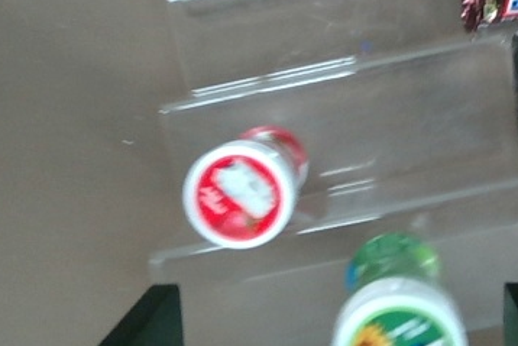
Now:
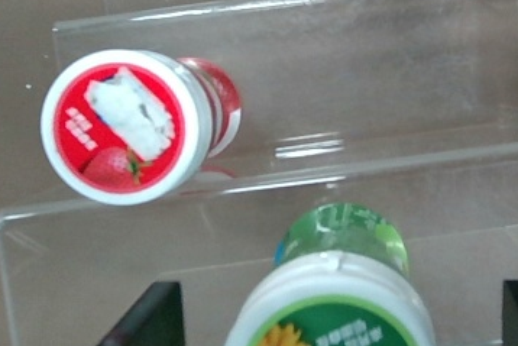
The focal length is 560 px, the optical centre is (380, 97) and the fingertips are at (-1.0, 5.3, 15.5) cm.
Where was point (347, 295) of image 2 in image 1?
[405, 306]
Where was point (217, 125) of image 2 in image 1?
[296, 182]
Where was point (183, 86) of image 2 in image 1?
[277, 166]
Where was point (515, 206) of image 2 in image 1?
[512, 223]
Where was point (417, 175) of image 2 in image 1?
[440, 209]
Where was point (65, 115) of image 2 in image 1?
[201, 192]
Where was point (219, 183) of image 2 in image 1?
[303, 223]
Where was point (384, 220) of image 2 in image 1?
[419, 244]
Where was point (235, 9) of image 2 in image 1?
[294, 85]
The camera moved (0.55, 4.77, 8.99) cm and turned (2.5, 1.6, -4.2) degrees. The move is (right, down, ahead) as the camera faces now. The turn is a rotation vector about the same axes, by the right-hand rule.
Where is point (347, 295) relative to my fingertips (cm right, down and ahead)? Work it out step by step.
Same point in image 1: (405, 306)
Lens distortion: small
With the camera's turn undone = (405, 306) rotated by (-2.5, -1.6, 4.2) degrees = (373, 335)
Disparity in y = 335 - 295 = 40 px
Pixels from centre = 335 - 97 = 238 px
Depth = (focal length · move down - pixels from centre · move ahead) / disparity = (560 · 4.77 - 238 · 8.99) / 40 = (2671.2 - 2139.62) / 40 = 531.58 / 40 = 13.3 cm
Right of the camera = (x - centre x) · depth / focal length = (347 - 380) · 13.3 / 560 = -0.8 cm
Down from the camera = (y - centre y) · depth / focal length = (295 - 97) · 13.3 / 560 = 4.7 cm
From the fingertips = (right, down, depth) - fingertips = (-0.8, 4.7, 13.3) - (-1.0, 5.3, 15.5) = (0.2, -0.6, -2.2) cm
Is that point where the fingertips would close? yes
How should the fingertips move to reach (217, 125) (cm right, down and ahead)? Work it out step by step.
Same point in image 1: (296, 182)
Lens distortion: small
With the camera's turn undone = (296, 182) rotated by (-2.5, -1.6, 4.2) degrees = (272, 201)
Disparity in y = 201 - 125 = 76 px
Pixels from centre = 201 - 97 = 104 px
Depth = (focal length · move down - pixels from centre · move ahead) / disparity = (560 · 4.77 - 104 · 8.99) / 76 = (2671.2 - 934.96) / 76 = 1736.24 / 76 = 22.8 cm
Right of the camera = (x - centre x) · depth / focal length = (217 - 380) · 22.8 / 560 = -6.6 cm
Down from the camera = (y - centre y) · depth / focal length = (125 - 97) · 22.8 / 560 = 1.1 cm
From the fingertips = (right, down, depth) - fingertips = (-6.6, 1.1, 22.8) - (-1.0, 5.3, 15.5) = (-5.6, -4.2, 7.3) cm
Is that point where the fingertips would close? no
